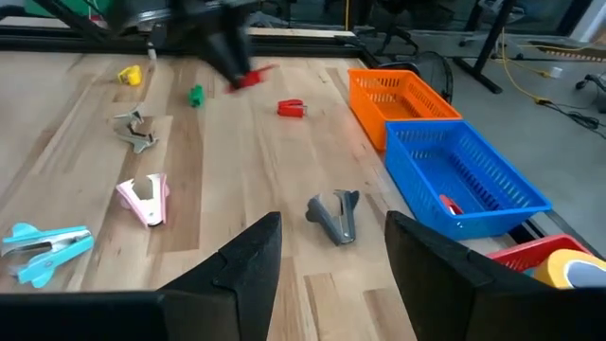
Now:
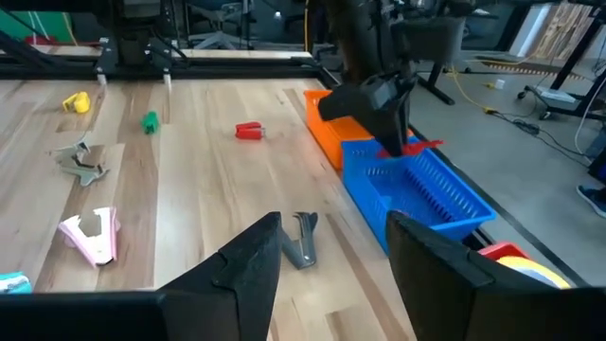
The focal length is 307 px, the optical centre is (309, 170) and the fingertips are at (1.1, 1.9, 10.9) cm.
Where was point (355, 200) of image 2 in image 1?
[396, 182]
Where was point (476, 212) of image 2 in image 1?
[529, 202]
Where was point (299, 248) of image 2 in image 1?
[338, 225]
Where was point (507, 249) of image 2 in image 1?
[562, 242]
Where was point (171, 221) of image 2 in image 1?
[216, 190]
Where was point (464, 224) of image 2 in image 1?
[513, 214]
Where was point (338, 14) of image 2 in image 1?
out of view
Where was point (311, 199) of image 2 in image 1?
[352, 178]
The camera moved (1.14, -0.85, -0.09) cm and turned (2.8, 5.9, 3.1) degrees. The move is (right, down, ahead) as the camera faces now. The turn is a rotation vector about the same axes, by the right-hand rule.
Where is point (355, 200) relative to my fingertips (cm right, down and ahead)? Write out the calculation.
Match in image 1: (396, 182)
Lens distortion: small
Without the rotation = (396, 182) rotated by (-2.8, -5.9, -3.1) degrees = (364, 193)
Disparity in x = 364 − 355 = 9 px, too small to triangulate
Estimated depth ≈ 37.2 cm
Right of the camera = (x − centre x) × depth ÷ focal length = (355 − 309) × 37.2 ÷ 307 = 5.6 cm
Down from the camera = (y − centre y) × depth ÷ focal length = (200 − 170) × 37.2 ÷ 307 = 3.6 cm
From the fingertips = (right, down, depth) − fingertips = (5.6, 3.6, 37.2) − (1.1, 1.9, 10.9) = (4.5, 1.7, 26.3) cm
Between the fingers? no
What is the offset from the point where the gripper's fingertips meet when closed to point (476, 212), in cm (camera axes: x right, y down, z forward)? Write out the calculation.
Match in image 1: (529, 202)
Lens distortion: small, but the point shifts too little to triangulate reliably
Estimated depth ≈ 32.1 cm
Right of the camera = (x − centre x) × depth ÷ focal length = (476 − 309) × 32.1 ÷ 307 = 17.5 cm
Down from the camera = (y − centre y) × depth ÷ focal length = (212 − 170) × 32.1 ÷ 307 = 4.4 cm
From the fingertips = (right, down, depth) − fingertips = (17.5, 4.4, 32.1) − (1.1, 1.9, 10.9) = (16.4, 2.5, 21.2) cm
Between the fingers? no
